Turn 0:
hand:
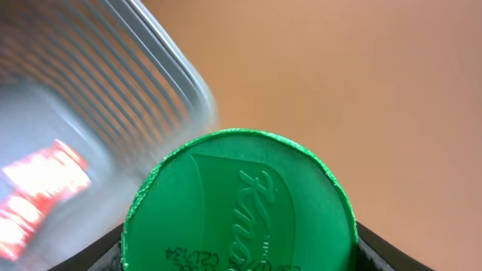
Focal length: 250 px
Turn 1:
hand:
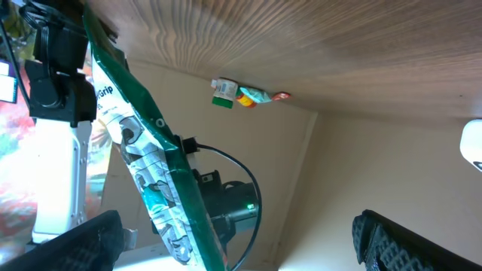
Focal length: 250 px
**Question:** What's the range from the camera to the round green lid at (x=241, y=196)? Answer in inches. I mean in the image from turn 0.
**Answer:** about 2.7 in

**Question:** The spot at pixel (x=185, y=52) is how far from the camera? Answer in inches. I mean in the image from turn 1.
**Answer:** about 18.7 in

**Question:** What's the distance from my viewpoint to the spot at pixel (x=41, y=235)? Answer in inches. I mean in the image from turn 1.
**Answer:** about 14.2 in

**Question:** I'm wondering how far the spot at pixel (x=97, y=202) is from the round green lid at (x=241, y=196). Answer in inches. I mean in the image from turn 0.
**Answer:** about 16.6 in

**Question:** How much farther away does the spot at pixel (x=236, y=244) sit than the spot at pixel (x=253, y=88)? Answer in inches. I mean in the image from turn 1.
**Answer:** about 11.2 in

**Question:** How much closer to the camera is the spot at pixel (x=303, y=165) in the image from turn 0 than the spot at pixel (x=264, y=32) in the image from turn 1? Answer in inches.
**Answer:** 7.0 in

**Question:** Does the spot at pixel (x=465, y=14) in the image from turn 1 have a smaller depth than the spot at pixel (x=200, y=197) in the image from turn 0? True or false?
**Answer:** false

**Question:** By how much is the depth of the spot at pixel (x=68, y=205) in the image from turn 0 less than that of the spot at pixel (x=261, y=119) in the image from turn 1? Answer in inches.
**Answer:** 25.0 in

